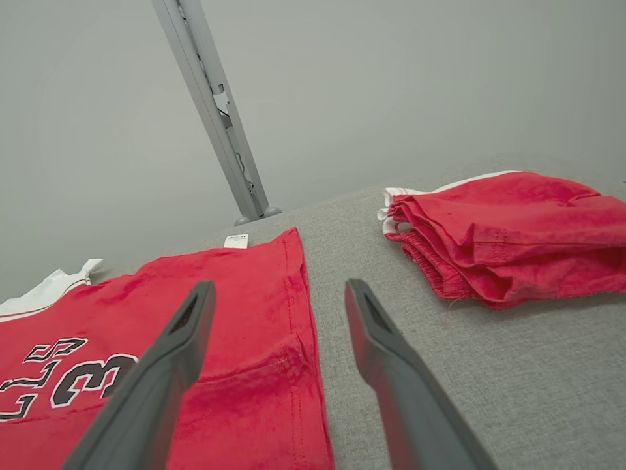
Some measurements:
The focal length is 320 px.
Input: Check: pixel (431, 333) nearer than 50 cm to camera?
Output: yes
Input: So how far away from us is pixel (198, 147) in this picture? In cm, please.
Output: 63.3 cm
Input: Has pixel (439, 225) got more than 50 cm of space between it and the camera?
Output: no
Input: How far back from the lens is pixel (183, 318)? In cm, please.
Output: 8.5 cm
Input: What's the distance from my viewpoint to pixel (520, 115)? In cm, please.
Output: 69.3 cm
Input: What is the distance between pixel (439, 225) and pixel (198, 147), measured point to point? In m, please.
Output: 0.533 m
